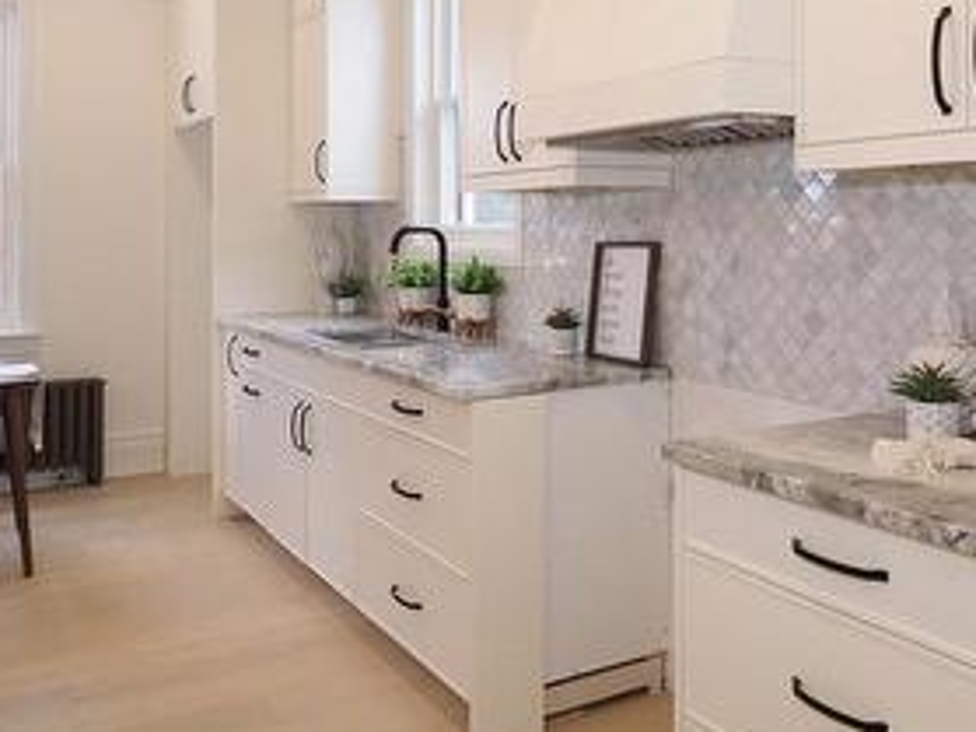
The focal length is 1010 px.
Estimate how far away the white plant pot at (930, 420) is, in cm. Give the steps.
Edges: (902, 419), (964, 421)
Physical size ≈ 10.8 cm
Apparent size = √((964 − 902)² + (421 − 419)²) = 62 px
Depth = focal length × physical size / apparent size = 1010 × 10.8 / 62 = 175.9 cm
